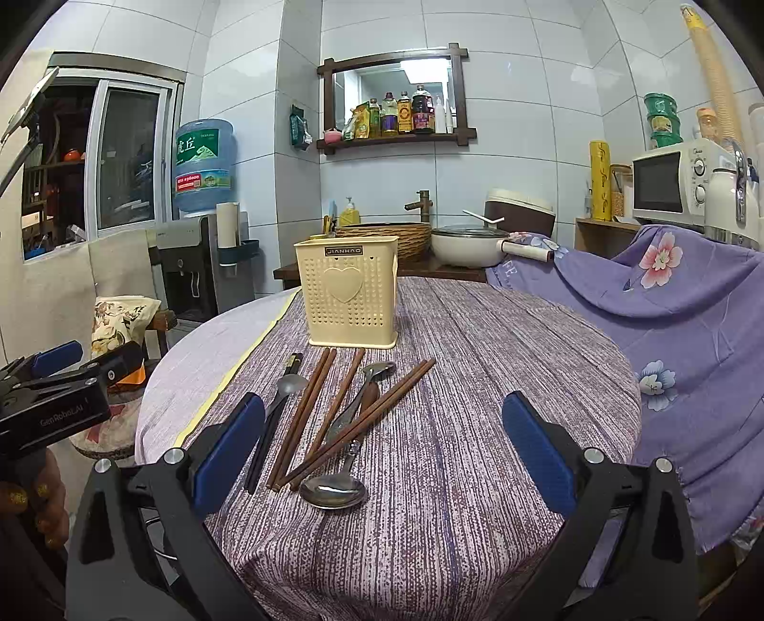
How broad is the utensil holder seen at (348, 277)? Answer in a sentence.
I'd say 13.4 cm.

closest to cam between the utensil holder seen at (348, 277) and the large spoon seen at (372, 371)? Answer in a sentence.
The large spoon is the nearer one.

